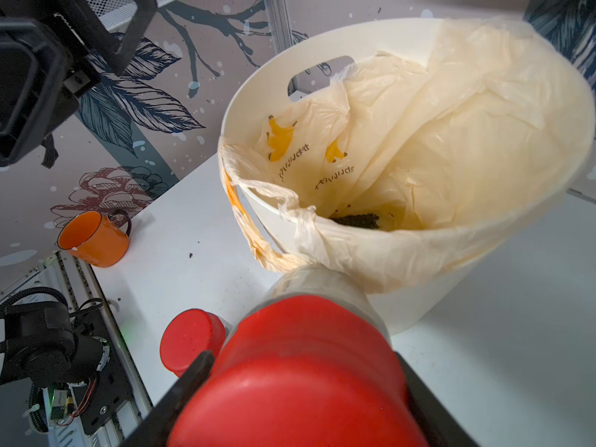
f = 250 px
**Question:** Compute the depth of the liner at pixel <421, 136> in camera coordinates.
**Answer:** 34 centimeters

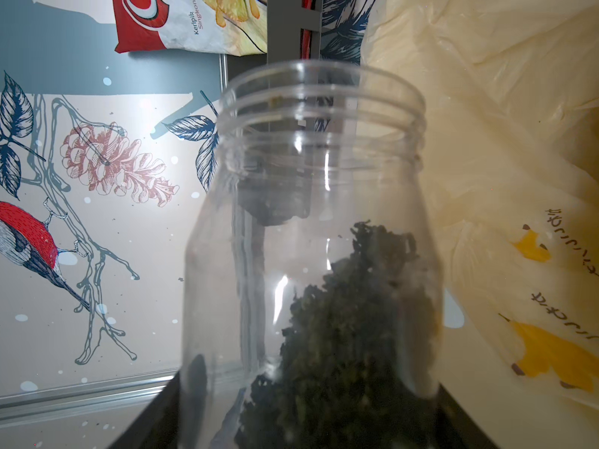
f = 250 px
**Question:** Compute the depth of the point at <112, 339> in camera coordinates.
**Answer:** 50 centimeters

